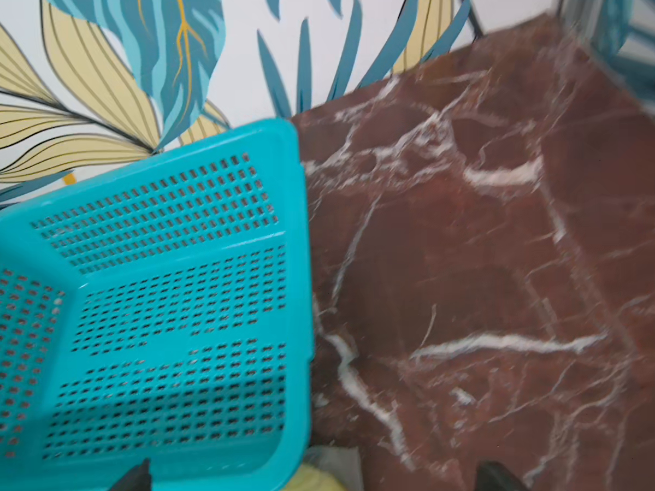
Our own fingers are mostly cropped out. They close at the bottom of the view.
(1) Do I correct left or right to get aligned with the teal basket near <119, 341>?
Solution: left
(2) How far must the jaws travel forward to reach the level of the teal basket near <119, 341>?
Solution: 25.3 centimetres
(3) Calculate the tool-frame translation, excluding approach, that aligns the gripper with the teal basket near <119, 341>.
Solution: left: 20.6 centimetres, then down: 14.7 centimetres
